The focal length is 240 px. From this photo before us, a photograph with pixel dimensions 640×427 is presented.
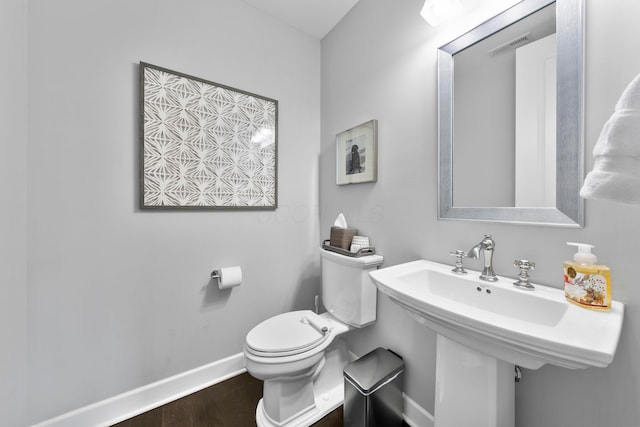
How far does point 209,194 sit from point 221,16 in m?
1.13

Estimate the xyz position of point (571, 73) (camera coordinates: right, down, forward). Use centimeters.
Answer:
(78, -43, 74)

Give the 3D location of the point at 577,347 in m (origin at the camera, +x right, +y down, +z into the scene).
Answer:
(0.50, 0.26, 0.46)

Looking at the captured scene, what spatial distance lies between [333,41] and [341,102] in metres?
0.51

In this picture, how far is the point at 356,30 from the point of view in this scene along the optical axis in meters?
1.58

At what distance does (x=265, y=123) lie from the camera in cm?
168

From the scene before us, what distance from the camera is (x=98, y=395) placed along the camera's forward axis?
1213mm

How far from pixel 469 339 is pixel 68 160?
179 centimetres

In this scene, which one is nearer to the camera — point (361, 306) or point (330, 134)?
point (361, 306)

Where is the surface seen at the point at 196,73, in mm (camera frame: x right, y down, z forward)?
(-744, -843, 1438)

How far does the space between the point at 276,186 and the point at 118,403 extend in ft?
4.85

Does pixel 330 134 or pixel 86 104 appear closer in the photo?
pixel 86 104

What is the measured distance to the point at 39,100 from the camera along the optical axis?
3.52ft

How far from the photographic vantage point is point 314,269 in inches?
77.4

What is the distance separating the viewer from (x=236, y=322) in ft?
5.29

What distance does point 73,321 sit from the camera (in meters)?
1.16

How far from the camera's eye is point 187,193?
142 cm

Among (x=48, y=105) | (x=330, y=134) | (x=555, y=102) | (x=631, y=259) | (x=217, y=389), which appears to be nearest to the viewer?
(x=631, y=259)

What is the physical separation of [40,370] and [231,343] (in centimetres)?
86

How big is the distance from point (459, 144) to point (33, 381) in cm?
219

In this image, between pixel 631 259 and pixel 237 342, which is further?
pixel 237 342

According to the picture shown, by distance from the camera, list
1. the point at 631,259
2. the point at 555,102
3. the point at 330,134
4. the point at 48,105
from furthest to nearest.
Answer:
1. the point at 330,134
2. the point at 48,105
3. the point at 555,102
4. the point at 631,259

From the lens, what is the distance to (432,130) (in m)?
1.14
